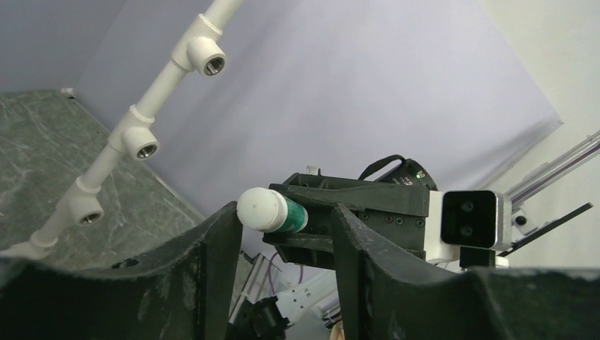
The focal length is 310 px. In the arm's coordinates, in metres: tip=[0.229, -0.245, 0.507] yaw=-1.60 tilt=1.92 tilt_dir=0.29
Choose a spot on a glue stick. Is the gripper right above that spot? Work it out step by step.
Glue stick: at (269, 212)
Spot straight below the gripper: (286, 207)
Gap right in the picture ≈ -0.012 m
Gap up in the picture ≈ -0.025 m
Picture right, in the arm's axes = (cos(yaw), sin(yaw)) = (cos(-1.60), sin(-1.60)) = (-0.029, -1.000)
Picture up, in the arm's axes = (-sin(yaw), cos(yaw)) = (1.000, -0.029)
Move = gap right × picture right + gap up × picture up = -0.012 × (-0.029, -1.000) + (-0.025) × (1.000, -0.029) = (-0.025, 0.013) m
New position = tip + move = (0.229, -0.245) + (-0.025, 0.013) = (0.204, -0.232) m
Length of the move = √((-0.025)² + 0.013²) = 0.028 m
Lined up (within 0.02 m)? 0.028 ≥ 0.02, so no
